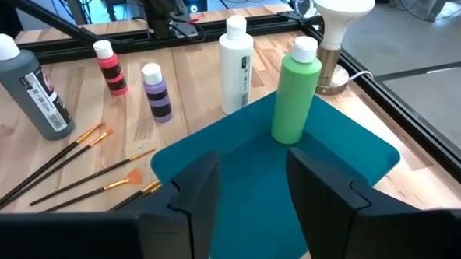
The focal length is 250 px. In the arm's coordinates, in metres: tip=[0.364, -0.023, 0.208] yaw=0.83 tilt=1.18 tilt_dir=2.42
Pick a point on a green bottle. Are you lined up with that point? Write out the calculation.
Green bottle: at (300, 66)
Spot straight below the gripper: below the image
Offset right in the image: about 0.066 m
Offset up in the image: about 0.200 m
Image right, in the arm's axes = (cos(yaw), sin(yaw)) = (cos(0.83), sin(0.83)) = (0.675, 0.738)
Image up, in the arm's axes = (-sin(yaw), cos(yaw)) = (-0.738, 0.675)
Move = offset right * image right + offset up * image up = 0.066 * (0.675, 0.738) + 0.200 * (-0.738, 0.675) = (-0.103, 0.184) m
New position = tip + move = (0.364, -0.023) + (-0.103, 0.184) = (0.261, 0.161) m
Distance to move = sqrt((-0.103)^2 + 0.184^2) = 0.211 m
Lined up (within 0.02 m)? 0.211 >= 0.02, so no
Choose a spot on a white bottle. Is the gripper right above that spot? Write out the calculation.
White bottle: at (234, 41)
Spot straight below the gripper: below the image
Offset right in the image: about -0.015 m
Offset up in the image: about 0.263 m
Image right, in the arm's axes = (cos(yaw), sin(yaw)) = (cos(0.83), sin(0.83)) = (0.675, 0.738)
Image up, in the arm's axes = (-sin(yaw), cos(yaw)) = (-0.738, 0.675)
Move = offset right * image right + offset up * image up = -0.015 * (0.675, 0.738) + 0.263 * (-0.738, 0.675) = (-0.204, 0.166) m
New position = tip + move = (0.364, -0.023) + (-0.204, 0.166) = (0.160, 0.143) m
Distance to move = sqrt((-0.204)^2 + 0.166^2) = 0.263 m
Lined up (within 0.02 m)? 0.263 >= 0.02, so no
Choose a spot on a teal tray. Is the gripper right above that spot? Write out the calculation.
Teal tray: at (257, 233)
Spot straight below the gripper: below the image
Offset right in the image: about 0.008 m
Offset up in the image: about 0.060 m
Image right, in the arm's axes = (cos(yaw), sin(yaw)) = (cos(0.83), sin(0.83)) = (0.675, 0.738)
Image up, in the arm's axes = (-sin(yaw), cos(yaw)) = (-0.738, 0.675)
Move = offset right * image right + offset up * image up = 0.008 * (0.675, 0.738) + 0.060 * (-0.738, 0.675) = (-0.039, 0.046) m
New position = tip + move = (0.364, -0.023) + (-0.039, 0.046) = (0.325, 0.023) m
Distance to move = sqrt((-0.039)^2 + 0.046^2) = 0.060 m
Lined up (within 0.02 m)? 0.060 >= 0.02, so no
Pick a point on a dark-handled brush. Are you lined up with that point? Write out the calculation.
Dark-handled brush: at (136, 157)
Spot straight below the gripper: below the image
Offset right in the image: about -0.167 m
Offset up in the image: about 0.169 m
Image right, in the arm's axes = (cos(yaw), sin(yaw)) = (cos(0.83), sin(0.83)) = (0.675, 0.738)
Image up, in the arm's axes = (-sin(yaw), cos(yaw)) = (-0.738, 0.675)
Move = offset right * image right + offset up * image up = -0.167 * (0.675, 0.738) + 0.169 * (-0.738, 0.675) = (-0.237, -0.009) m
New position = tip + move = (0.364, -0.023) + (-0.237, -0.009) = (0.127, -0.032) m
Distance to move = sqrt((-0.237)^2 + (-0.009)^2) = 0.237 m
Lined up (within 0.02 m)? 0.237 >= 0.02, so no
